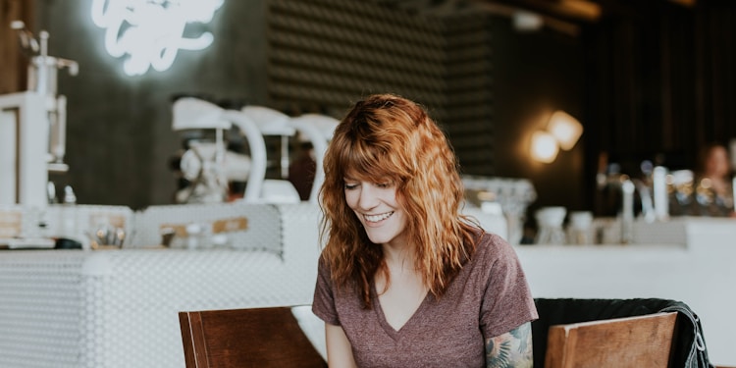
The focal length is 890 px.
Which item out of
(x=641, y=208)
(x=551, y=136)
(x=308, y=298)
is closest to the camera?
(x=308, y=298)

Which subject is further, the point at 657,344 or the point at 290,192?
the point at 290,192

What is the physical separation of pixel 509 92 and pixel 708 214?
494 cm

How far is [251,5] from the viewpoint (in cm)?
633

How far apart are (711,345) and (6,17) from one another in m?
3.50

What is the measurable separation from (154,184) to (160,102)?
0.52m

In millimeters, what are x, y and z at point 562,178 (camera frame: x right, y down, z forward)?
(2132, -64, 9703)

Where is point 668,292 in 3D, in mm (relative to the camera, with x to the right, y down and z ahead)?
(1170, 424, 3449)

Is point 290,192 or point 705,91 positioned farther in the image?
point 705,91

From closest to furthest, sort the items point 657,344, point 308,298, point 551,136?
point 657,344, point 308,298, point 551,136

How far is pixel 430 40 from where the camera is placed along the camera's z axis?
350 inches

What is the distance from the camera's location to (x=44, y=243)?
97.0 inches

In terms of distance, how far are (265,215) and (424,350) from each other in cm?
72

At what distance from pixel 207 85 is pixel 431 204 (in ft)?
14.7

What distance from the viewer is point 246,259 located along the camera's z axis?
2.12m

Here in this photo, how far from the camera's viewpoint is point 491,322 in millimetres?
1688

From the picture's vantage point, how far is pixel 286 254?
221cm

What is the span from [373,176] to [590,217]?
264cm

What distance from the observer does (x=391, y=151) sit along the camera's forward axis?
1.68 meters

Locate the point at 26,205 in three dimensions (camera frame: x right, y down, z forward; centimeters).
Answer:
(-107, 7, 277)

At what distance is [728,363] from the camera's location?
11.5 feet

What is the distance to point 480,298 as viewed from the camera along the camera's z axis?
1711mm

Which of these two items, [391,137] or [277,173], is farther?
[277,173]
